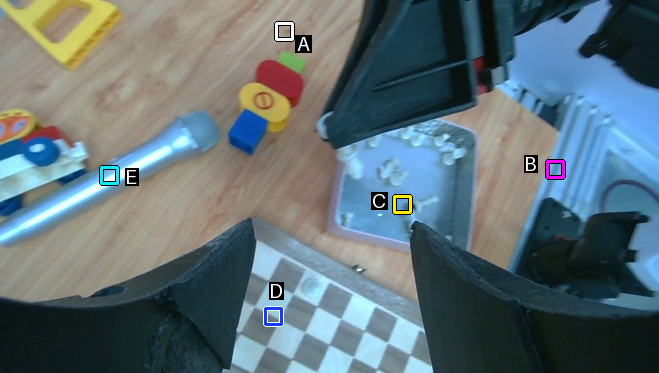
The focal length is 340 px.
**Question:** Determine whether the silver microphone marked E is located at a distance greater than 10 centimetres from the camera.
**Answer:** yes

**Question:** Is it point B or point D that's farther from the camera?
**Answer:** Farther: point B

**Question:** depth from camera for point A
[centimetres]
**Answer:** The camera is 47.4 centimetres from point A.

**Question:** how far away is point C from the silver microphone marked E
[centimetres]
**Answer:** It's about 34.2 centimetres.

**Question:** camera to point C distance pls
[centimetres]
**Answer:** Its depth is about 44.9 centimetres.

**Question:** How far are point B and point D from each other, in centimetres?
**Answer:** I get 48.2 centimetres.

